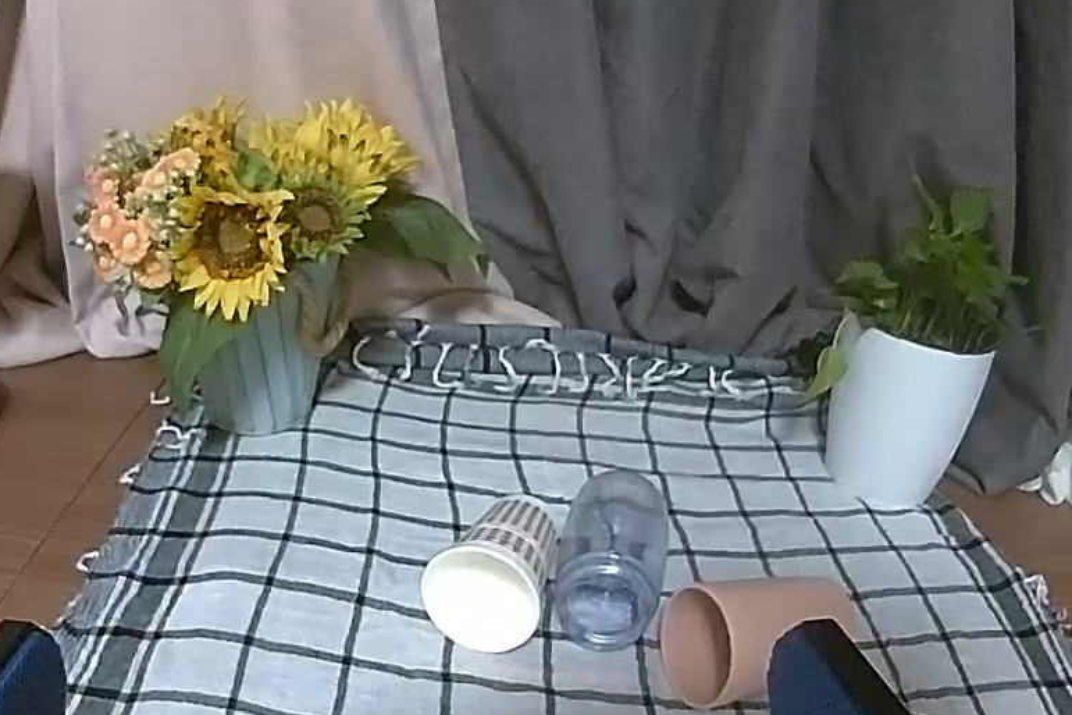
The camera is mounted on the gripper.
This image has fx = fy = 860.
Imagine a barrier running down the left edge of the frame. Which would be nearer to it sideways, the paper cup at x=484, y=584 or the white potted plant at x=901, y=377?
The paper cup
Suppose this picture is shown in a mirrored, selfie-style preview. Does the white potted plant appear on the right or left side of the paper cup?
Left
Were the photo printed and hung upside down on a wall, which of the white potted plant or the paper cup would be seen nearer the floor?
The white potted plant
